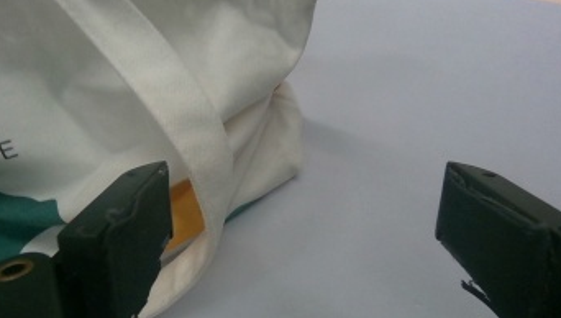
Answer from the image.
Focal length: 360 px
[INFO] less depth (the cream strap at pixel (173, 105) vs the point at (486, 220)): the point at (486, 220)
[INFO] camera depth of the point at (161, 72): 14.0 centimetres
